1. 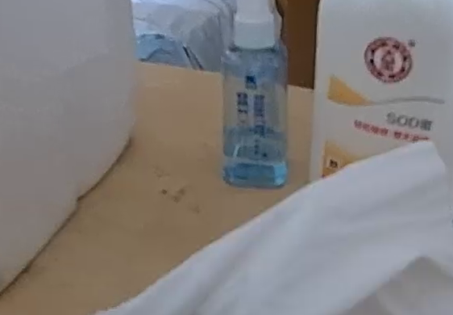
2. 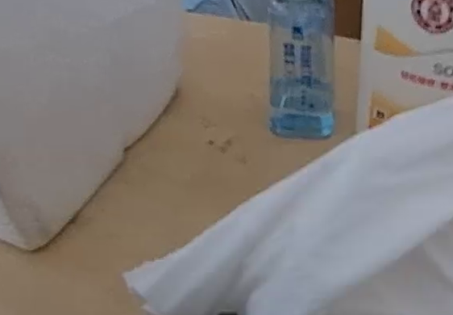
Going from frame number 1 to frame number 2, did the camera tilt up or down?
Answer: down
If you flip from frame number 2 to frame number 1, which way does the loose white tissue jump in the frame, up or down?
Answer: down
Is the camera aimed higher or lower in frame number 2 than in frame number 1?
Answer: lower
